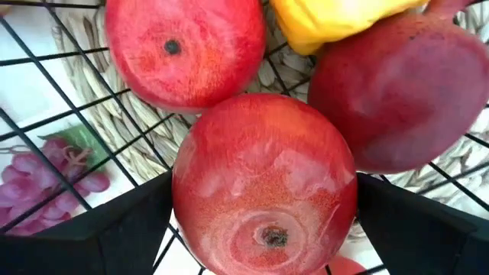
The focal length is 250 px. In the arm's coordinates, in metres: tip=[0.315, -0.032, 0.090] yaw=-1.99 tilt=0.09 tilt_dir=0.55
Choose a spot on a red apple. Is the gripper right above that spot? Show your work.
Red apple: pixel (263, 183)
Going straight down, the gripper lands at: (266, 181)
Error right in the image ≈ -0.002 m
Error up in the image ≈ 0.014 m
Image right, in the arm's axes = (cos(yaw), sin(yaw)) = (cos(-1.99), sin(-1.99)) = (-0.407, -0.913)
Image up, in the arm's axes = (-sin(yaw), cos(yaw)) = (0.913, -0.407)
Move = error right * image right + error up * image up = -0.002 * (-0.407, -0.913) + 0.014 * (0.913, -0.407) = (0.014, -0.004) m
Goal = tip + move = (0.315, -0.032) + (0.014, -0.004) = (0.329, -0.036) m
Length of the move = sqrt(0.014^2 + (-0.004)^2) = 0.015 m
Lined up (within 0.02 m)? 0.015 < 0.02, so yes
